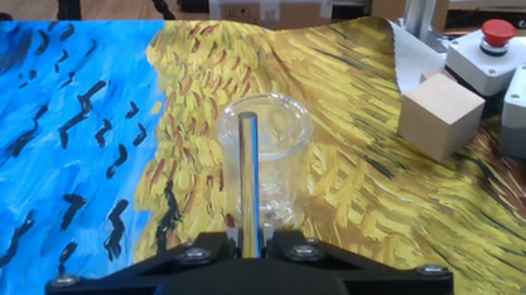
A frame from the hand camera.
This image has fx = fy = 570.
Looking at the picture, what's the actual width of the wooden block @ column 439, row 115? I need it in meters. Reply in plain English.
The true width of the wooden block @ column 439, row 115 is 0.088 m.

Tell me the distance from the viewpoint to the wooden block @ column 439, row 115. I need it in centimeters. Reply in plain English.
In camera coordinates, the wooden block @ column 439, row 115 has a depth of 57.6 cm.

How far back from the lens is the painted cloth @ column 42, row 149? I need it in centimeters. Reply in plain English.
The painted cloth @ column 42, row 149 has a depth from the camera of 62.1 cm.

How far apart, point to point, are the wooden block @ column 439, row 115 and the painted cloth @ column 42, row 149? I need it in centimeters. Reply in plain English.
A straight line from the wooden block @ column 439, row 115 to the painted cloth @ column 42, row 149 would be 42.2 cm long.

